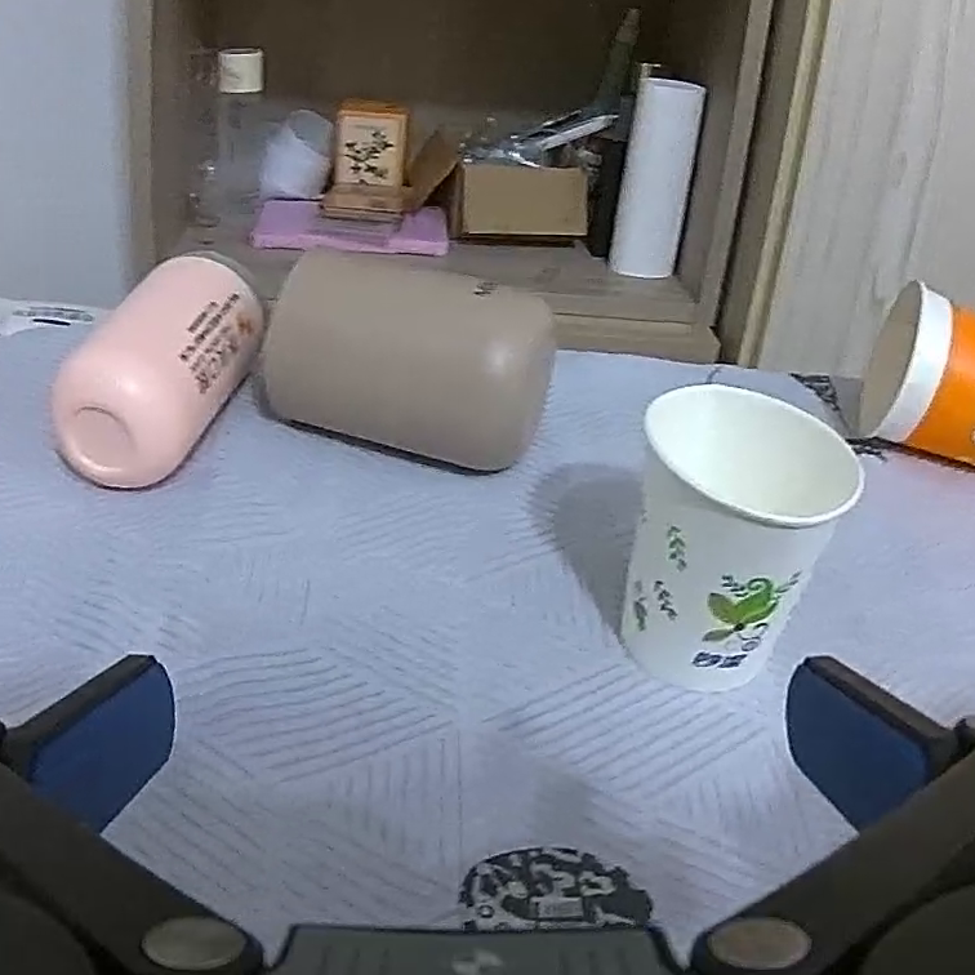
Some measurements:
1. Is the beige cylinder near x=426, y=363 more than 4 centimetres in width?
yes
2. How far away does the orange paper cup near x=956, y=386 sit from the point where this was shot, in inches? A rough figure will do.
approximately 16 inches
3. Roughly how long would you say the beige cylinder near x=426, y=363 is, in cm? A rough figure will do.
approximately 11 centimetres
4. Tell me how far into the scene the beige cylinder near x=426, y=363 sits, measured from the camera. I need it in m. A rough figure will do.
approximately 0.37 metres
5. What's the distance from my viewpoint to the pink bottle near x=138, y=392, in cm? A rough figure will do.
approximately 34 centimetres
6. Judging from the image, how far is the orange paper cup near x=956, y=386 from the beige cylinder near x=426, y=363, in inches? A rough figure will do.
approximately 10 inches
